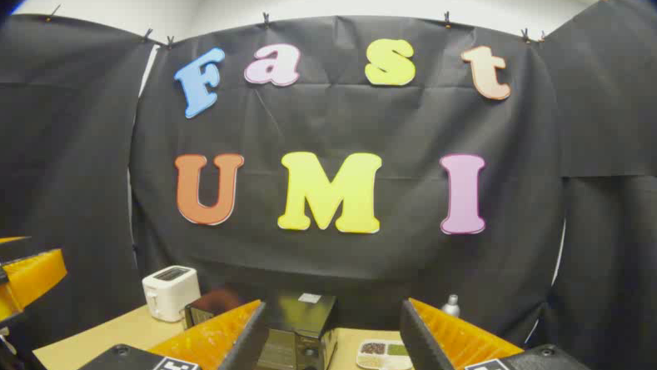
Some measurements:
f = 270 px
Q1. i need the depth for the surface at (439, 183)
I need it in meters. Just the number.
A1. 0.874

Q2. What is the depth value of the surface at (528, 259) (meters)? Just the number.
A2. 0.765

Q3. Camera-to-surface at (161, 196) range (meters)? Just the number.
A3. 0.988

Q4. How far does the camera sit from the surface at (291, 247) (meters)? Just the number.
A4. 0.939

